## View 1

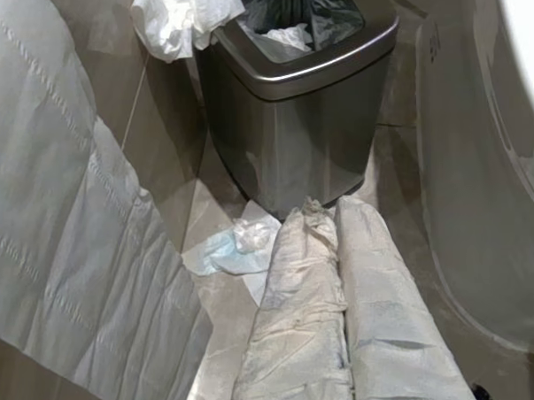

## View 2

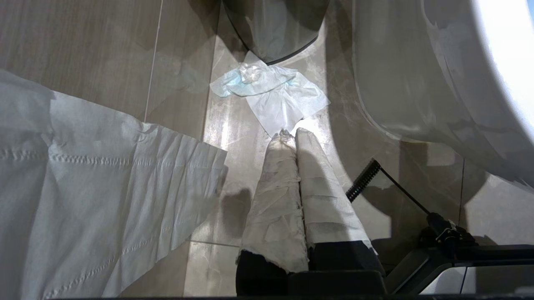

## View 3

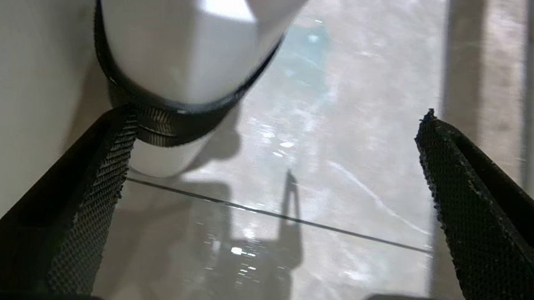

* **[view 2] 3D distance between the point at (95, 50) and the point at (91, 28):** 0.019 m
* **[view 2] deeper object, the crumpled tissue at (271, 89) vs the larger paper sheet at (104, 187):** the crumpled tissue
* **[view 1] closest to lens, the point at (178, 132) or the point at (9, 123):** the point at (9, 123)
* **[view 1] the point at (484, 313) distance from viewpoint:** 0.716 m
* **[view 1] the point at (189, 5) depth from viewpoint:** 0.594 m
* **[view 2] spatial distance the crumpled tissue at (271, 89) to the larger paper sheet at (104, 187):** 0.537 m
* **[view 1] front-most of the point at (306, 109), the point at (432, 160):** the point at (306, 109)
